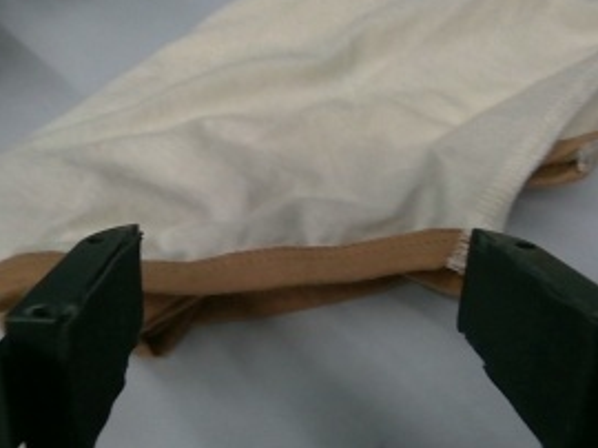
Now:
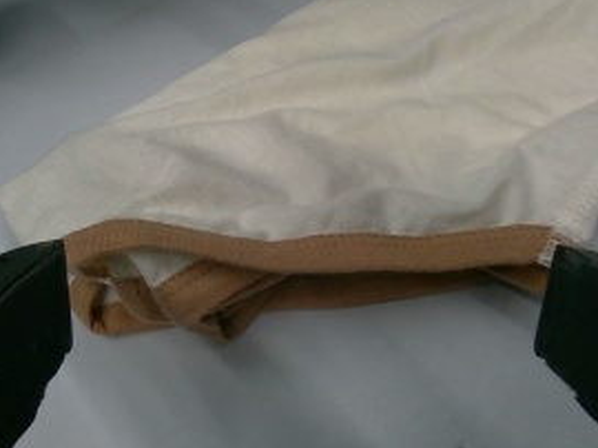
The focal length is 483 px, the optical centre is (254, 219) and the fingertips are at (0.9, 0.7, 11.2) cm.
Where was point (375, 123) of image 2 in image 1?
[297, 127]
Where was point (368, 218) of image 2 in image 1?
[285, 231]
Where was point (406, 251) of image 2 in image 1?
[322, 263]
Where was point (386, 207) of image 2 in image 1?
[304, 218]
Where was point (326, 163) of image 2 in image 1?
[246, 174]
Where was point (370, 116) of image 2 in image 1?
[293, 121]
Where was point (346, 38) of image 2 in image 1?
[270, 37]
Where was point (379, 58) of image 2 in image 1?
[302, 58]
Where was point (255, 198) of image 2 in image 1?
[174, 216]
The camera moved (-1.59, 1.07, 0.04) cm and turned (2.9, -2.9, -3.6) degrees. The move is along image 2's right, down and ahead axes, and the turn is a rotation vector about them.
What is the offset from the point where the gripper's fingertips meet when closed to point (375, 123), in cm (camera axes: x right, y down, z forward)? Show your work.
Match in image 1: (297, 127)
Lens distortion: small
Without the rotation = (297, 127) rotated by (-2.9, 2.9, 3.6) degrees = (326, 155)
Shift in x = 326 - 375 = -49 px
Pixels from centre = 326 - 254 = 72 px
Depth = (focal length · move right - pixels from centre · move ahead) / shift = (483 · (-1.59) - 72 · 0.04) / (-49) = (-767.97 - 2.88) / (-49) = -770.85 / (-49) = 15.7 cm
Right of the camera = (x - centre x) · depth / focal length = (375 - 254) · 15.7 / 483 = 3.9 cm
Down from the camera = (y - centre y) · depth / focal length = (123 - 219) · 15.7 / 483 = -3.1 cm
Offset = (right, down, depth) - fingertips = (3.9, -3.1, 15.7) - (0.9, 0.7, 11.2) = (3.0, -3.8, 4.5) cm
Would closing now pinch that exact spot? no
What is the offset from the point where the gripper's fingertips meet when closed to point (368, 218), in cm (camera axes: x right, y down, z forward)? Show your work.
Match in image 1: (285, 231)
Lens distortion: small
Without the rotation = (285, 231) rotated by (-2.9, 2.9, 3.6) degrees = (308, 258)
Shift in x = 308 - 368 = -60 px
Pixels from centre = 308 - 254 = 54 px
Depth = (focal length · move right - pixels from centre · move ahead) / shift = (483 · (-1.59) - 54 · 0.04) / (-60) = (-767.97 - 2.16) / (-60) = -770.13 / (-60) = 12.8 cm
Right of the camera = (x - centre x) · depth / focal length = (368 - 254) · 12.8 / 483 = 3.0 cm
Down from the camera = (y - centre y) · depth / focal length = (218 - 219) · 12.8 / 483 = 0.0 cm
Offset = (right, down, depth) - fingertips = (3.0, 0.0, 12.8) - (0.9, 0.7, 11.2) = (2.1, -0.7, 1.6) cm
Would closing now pinch that exact spot? no
